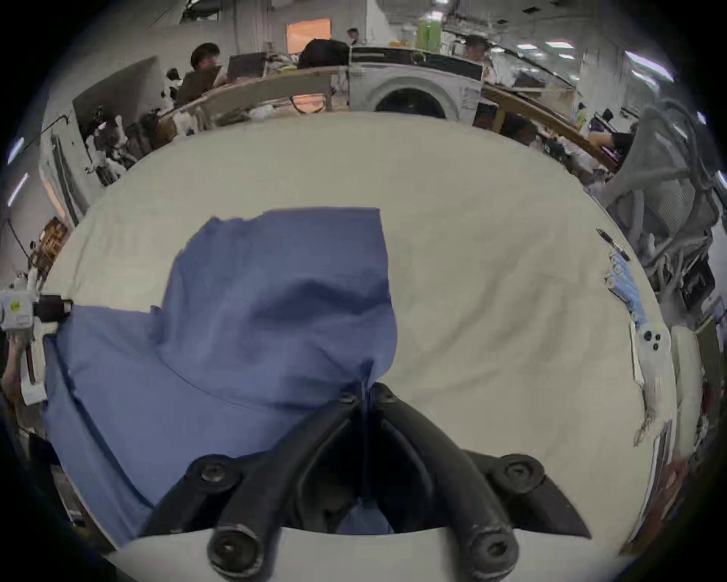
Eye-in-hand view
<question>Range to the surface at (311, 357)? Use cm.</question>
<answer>17 cm.</answer>
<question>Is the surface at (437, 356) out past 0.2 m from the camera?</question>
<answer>No</answer>
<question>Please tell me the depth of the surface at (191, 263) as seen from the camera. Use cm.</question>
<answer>22 cm.</answer>
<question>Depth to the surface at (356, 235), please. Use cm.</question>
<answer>I'd say 22 cm.</answer>
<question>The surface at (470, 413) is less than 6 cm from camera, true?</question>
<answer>No</answer>
